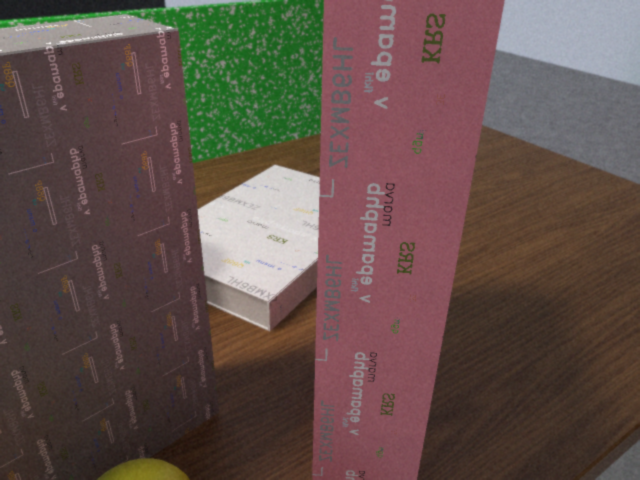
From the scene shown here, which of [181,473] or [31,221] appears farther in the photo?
[181,473]

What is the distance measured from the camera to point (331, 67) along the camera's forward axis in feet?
0.59

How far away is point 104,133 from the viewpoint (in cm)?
26.1

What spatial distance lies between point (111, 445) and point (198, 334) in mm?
85

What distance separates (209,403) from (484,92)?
302mm

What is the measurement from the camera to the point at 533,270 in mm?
576

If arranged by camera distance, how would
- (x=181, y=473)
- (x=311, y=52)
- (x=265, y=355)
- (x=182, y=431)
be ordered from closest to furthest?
1. (x=181, y=473)
2. (x=182, y=431)
3. (x=265, y=355)
4. (x=311, y=52)

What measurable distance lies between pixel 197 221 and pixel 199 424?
16.3 centimetres

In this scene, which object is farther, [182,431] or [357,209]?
[182,431]

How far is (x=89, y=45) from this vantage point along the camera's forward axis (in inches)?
9.45

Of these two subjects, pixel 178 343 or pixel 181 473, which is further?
pixel 178 343

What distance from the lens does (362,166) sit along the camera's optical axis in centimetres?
19.7

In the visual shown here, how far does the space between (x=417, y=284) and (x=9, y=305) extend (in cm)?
19.1

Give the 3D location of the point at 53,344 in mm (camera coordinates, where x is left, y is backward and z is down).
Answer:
(138, -286, 54)

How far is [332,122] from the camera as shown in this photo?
0.19 m

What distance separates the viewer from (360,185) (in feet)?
0.66

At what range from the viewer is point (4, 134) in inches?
9.06

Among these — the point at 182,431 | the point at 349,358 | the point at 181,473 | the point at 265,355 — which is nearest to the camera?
the point at 349,358

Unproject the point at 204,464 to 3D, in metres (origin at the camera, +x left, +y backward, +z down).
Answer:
(0.078, -0.370, 0.151)

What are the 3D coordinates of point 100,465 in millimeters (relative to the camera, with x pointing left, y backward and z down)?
(137, -343, 141)

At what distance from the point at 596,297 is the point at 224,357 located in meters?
0.36

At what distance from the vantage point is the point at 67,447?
1.047 ft

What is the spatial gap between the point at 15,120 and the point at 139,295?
0.12 meters
